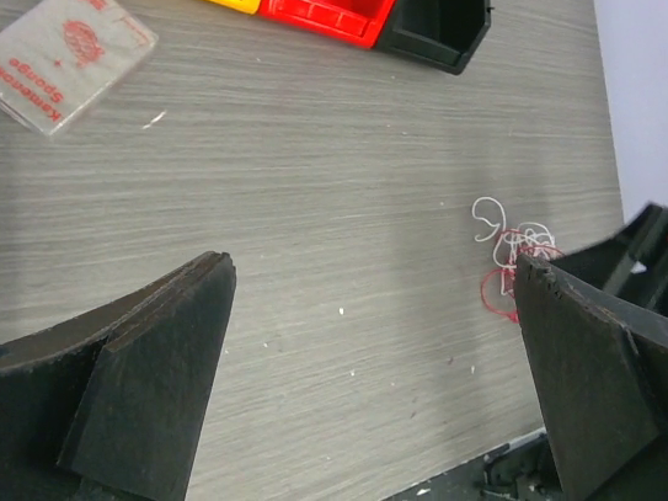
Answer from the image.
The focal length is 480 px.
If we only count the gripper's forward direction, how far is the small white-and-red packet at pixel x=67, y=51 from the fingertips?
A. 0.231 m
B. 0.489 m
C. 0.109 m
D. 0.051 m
A
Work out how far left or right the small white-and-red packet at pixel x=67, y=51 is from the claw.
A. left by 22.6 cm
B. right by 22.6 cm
A
